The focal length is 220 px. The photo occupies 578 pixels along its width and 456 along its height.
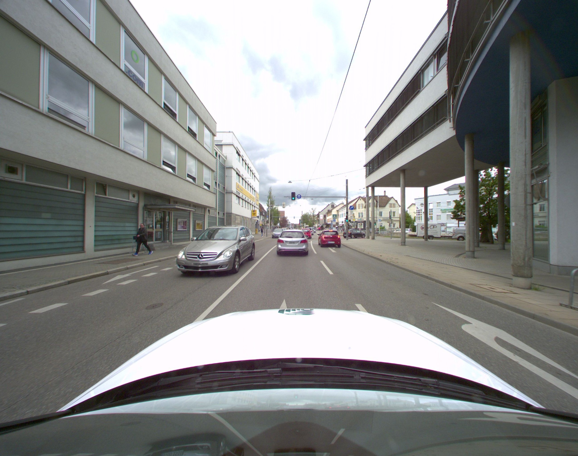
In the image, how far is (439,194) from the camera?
5576cm

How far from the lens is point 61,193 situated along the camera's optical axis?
29.3 feet

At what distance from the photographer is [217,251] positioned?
7.30 metres

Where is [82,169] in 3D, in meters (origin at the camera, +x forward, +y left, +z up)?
(8.83, 8.61, 2.32)

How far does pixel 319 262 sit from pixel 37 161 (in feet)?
36.3

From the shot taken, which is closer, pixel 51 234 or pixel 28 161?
pixel 28 161

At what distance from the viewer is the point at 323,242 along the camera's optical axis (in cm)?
1765

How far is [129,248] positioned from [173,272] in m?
7.31

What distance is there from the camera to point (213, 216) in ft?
84.3

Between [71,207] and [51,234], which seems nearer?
[51,234]

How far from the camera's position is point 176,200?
1782 cm

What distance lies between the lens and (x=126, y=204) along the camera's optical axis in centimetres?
1259

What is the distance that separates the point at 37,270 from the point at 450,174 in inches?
1142

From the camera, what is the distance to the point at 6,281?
588 centimetres

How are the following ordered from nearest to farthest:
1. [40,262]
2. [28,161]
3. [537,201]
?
[28,161]
[40,262]
[537,201]

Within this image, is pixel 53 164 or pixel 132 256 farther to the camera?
pixel 132 256

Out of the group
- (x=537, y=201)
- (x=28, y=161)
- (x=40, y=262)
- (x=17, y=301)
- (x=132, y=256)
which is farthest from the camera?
(x=132, y=256)

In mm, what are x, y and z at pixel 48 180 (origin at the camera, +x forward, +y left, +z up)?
(8468, 9598, 1780)

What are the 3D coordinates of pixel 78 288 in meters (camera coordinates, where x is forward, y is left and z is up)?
(5.74, 5.69, -1.61)

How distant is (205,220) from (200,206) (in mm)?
2039

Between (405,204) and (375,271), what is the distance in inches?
559

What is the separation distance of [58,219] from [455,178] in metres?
31.1

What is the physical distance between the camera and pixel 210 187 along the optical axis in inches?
908
